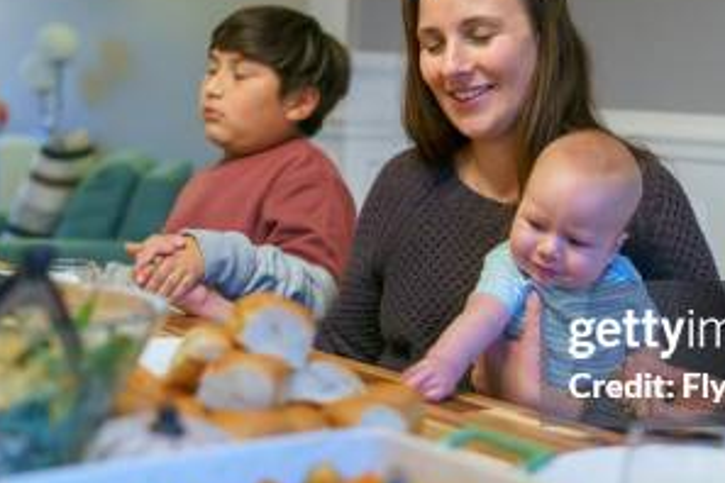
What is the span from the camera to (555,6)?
72.4 inches

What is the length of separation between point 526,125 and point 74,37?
4077 mm

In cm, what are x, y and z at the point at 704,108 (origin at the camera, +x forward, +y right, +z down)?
(315, 75, -29)

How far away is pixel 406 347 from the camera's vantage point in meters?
1.91

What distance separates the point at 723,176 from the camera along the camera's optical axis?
3075 millimetres

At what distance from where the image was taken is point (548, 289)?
5.24ft

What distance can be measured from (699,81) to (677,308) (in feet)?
5.00

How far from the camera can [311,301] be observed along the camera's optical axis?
7.49 feet

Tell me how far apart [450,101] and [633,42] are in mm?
1578

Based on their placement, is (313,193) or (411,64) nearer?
(411,64)

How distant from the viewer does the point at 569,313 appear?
1584 millimetres

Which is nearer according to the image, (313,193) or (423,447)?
(423,447)

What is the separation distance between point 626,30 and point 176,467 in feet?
8.66

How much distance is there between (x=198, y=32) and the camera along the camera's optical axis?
16.4ft

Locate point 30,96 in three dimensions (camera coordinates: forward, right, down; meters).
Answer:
(6.14, -1.40, -0.62)

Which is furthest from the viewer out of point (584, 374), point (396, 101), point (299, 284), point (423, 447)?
point (396, 101)

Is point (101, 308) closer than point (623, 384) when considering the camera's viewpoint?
Yes

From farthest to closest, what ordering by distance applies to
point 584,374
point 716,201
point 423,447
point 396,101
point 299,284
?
point 396,101 → point 716,201 → point 299,284 → point 584,374 → point 423,447

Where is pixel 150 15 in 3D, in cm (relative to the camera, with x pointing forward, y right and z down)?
(528, -77, -82)

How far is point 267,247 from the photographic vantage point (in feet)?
7.43

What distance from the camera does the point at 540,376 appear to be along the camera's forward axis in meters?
1.56

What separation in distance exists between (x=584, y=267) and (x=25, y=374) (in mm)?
793

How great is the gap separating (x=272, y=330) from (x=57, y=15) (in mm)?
5062
